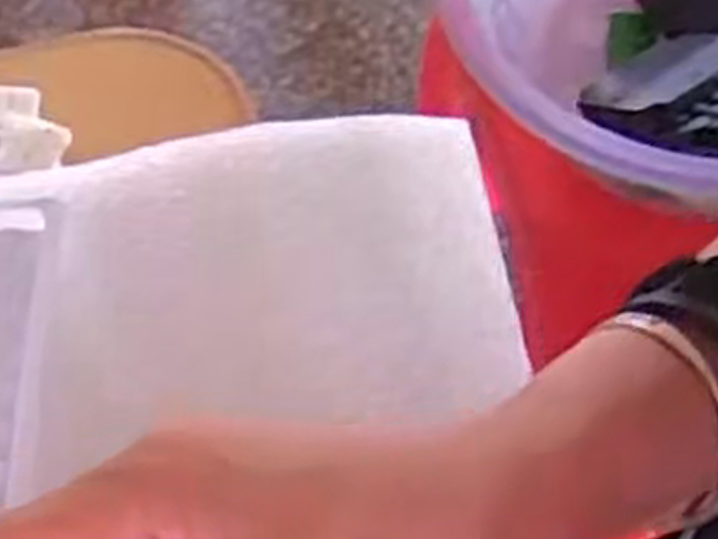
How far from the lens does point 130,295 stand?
1.274 feet

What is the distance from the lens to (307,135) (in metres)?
0.415

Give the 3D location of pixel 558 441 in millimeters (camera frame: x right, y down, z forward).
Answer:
(44, 38, 303)

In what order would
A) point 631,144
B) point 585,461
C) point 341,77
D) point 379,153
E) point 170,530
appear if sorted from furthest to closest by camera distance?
point 341,77
point 631,144
point 379,153
point 585,461
point 170,530

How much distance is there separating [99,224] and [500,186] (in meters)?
0.288

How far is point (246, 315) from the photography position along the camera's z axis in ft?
1.258

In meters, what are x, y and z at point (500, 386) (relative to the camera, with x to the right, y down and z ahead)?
(0.039, 0.033, 0.385)

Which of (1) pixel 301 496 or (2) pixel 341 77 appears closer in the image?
(1) pixel 301 496

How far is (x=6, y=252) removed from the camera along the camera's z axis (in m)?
0.400

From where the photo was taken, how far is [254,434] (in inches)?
11.36

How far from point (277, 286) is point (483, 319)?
0.059 metres

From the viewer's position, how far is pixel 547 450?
30.0cm

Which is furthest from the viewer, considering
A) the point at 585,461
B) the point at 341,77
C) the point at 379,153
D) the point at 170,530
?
the point at 341,77

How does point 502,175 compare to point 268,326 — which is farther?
point 502,175

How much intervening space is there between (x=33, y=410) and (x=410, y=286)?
0.107m

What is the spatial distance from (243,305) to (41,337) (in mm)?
54

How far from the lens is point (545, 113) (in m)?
0.617

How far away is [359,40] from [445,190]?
101.4 cm

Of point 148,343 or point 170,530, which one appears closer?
point 170,530

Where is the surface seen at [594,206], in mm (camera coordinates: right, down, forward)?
(111, -30, 647)

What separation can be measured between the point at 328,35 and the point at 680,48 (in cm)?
76.6

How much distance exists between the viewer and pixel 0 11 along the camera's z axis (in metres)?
1.471

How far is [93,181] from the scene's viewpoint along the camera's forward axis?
41.2 cm
